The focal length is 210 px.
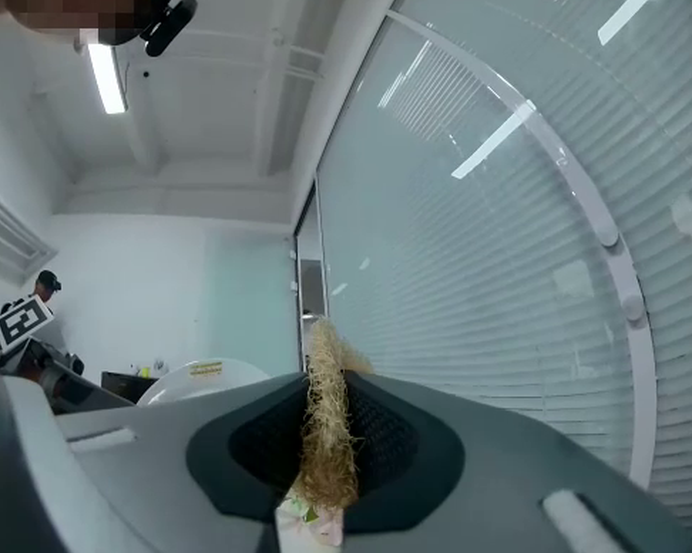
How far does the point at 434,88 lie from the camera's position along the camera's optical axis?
1.507 ft

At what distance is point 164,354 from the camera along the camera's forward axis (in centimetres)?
144.4

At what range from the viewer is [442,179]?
48.2 centimetres

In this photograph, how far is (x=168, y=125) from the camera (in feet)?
5.450

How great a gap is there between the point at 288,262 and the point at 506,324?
2075 millimetres

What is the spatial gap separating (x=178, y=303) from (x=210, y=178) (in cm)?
163.7

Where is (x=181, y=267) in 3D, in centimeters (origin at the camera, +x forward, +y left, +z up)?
(172.7, 156.9, 6.6)

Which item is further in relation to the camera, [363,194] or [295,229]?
[295,229]

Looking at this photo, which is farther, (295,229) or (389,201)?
(295,229)

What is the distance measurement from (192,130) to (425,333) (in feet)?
9.913

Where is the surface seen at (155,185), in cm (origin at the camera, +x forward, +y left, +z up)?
(192.5, 231.6, 109.2)

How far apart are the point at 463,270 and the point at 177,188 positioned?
2.992 metres

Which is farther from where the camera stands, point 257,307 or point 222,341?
point 257,307

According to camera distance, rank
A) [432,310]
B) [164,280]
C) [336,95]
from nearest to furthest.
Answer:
[432,310] → [336,95] → [164,280]

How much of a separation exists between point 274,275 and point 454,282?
189.5 centimetres

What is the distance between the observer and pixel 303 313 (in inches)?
83.61

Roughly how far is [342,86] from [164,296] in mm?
2185

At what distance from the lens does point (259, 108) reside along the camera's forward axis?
1.783 m

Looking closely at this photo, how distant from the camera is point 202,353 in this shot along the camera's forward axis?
62.73 inches

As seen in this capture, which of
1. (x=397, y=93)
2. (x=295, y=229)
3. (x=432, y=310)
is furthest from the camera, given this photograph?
(x=295, y=229)

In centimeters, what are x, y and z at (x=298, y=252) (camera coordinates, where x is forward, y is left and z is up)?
(228.0, 52.0, 26.3)

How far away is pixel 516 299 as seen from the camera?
325mm

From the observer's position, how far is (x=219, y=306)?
1.777 metres
